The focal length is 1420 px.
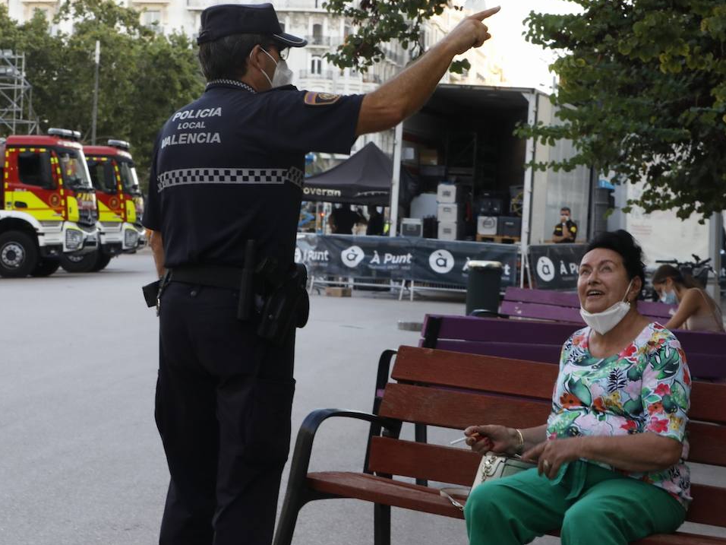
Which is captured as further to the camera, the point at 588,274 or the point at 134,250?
the point at 134,250

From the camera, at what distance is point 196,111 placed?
4.10 m

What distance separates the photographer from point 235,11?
4.08 meters

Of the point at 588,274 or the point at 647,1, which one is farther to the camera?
the point at 647,1

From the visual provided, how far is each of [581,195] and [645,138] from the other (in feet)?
47.7

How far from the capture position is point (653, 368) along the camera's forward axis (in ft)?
13.9

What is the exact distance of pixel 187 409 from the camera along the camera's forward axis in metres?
4.13

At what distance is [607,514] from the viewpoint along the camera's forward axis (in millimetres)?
3967

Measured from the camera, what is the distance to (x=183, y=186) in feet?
13.3

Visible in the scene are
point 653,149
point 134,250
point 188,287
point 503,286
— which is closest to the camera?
point 188,287

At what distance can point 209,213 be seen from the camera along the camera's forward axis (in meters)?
4.01

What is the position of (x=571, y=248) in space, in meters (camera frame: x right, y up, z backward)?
(3.71, 0.42, -25.15)

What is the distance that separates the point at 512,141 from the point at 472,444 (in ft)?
77.6

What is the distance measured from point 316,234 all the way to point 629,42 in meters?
16.0

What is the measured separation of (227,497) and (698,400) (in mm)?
1583

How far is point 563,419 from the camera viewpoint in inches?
172

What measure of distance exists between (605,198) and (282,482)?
35.7 ft

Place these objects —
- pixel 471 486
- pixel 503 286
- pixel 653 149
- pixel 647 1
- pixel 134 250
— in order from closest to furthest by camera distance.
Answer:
pixel 471 486 < pixel 647 1 < pixel 653 149 < pixel 503 286 < pixel 134 250

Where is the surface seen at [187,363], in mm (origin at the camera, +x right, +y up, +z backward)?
(-499, -260, -4069)

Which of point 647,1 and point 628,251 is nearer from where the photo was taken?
point 628,251

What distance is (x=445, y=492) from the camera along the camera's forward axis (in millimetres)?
4540

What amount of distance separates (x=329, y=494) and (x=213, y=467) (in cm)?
53

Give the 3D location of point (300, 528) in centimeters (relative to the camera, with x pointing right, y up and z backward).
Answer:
(-28, -113, -628)
